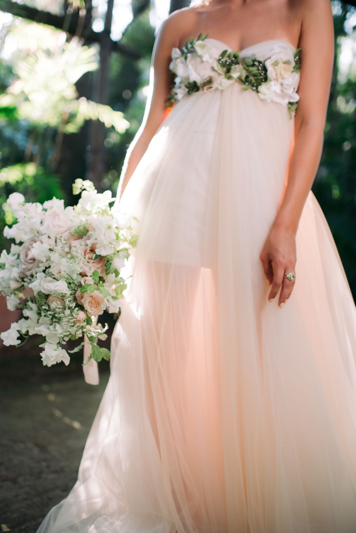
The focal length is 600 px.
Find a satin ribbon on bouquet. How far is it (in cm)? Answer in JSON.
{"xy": [91, 363], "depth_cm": 131.2}
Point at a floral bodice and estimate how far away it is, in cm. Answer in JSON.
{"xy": [233, 69], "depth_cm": 129.8}
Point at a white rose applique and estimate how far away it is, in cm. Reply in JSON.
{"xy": [281, 78], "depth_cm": 127.3}
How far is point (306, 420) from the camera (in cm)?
116.3
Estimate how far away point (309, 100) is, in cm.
127.6
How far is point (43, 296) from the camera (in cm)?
119.0
